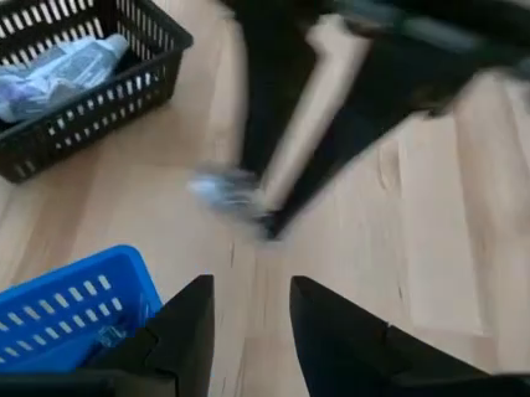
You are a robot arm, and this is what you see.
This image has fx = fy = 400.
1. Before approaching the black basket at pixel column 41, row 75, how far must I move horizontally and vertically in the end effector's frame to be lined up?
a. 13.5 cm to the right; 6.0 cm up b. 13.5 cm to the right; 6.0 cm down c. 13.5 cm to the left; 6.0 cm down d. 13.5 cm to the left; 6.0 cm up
d
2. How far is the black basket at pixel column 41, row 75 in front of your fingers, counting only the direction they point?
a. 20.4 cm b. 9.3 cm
a
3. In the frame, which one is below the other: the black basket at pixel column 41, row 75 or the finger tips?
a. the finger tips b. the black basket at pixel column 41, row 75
a
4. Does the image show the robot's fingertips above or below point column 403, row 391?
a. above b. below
a
